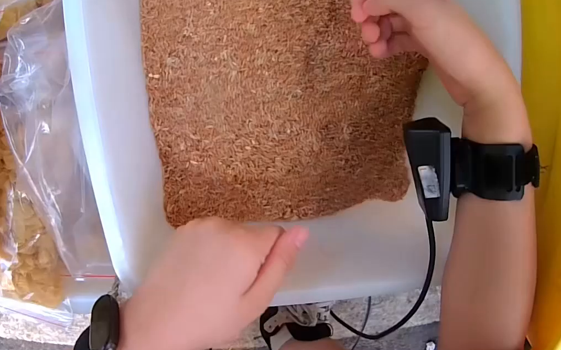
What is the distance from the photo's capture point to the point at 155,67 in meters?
0.255

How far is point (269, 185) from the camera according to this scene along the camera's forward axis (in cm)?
29.8

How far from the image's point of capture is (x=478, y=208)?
0.207 meters

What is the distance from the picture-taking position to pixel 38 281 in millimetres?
191

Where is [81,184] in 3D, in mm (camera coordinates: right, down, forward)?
(-122, 3, 184)

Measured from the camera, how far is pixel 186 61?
26.4cm

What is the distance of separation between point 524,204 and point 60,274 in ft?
1.133

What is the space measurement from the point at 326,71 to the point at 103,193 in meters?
0.212

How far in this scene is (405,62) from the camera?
0.284m

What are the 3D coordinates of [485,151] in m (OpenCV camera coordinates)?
(0.133, -0.020, 0.190)

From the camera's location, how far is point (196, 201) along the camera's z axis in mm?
297

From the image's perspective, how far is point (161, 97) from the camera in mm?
262

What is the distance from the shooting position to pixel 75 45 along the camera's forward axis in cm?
16.5

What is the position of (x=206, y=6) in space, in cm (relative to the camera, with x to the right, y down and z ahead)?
(-5.8, -14.8, 26.3)
